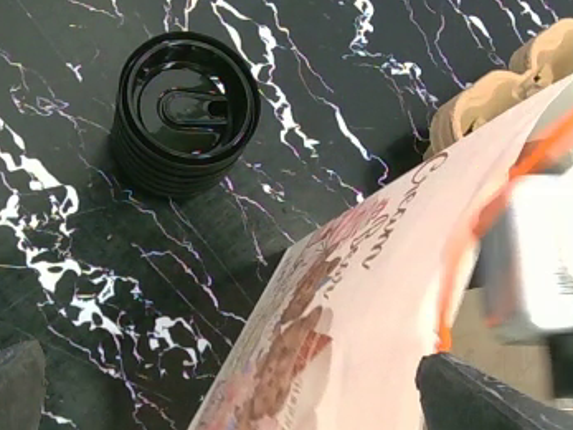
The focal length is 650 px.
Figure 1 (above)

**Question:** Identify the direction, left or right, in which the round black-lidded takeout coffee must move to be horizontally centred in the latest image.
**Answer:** right

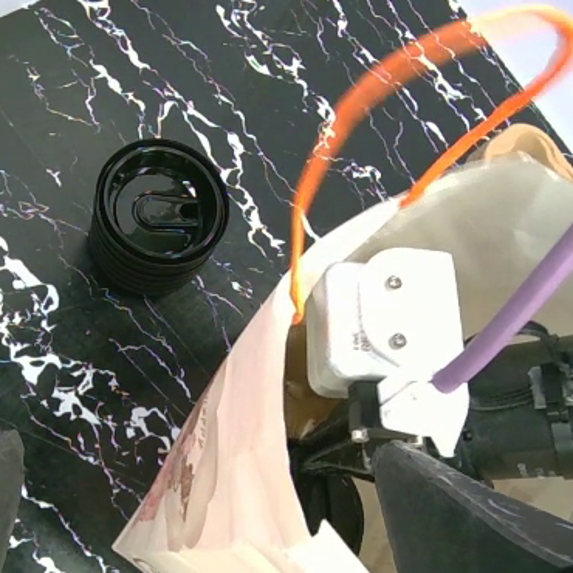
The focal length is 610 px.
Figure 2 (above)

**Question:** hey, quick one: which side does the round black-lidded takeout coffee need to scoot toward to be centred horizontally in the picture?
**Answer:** right

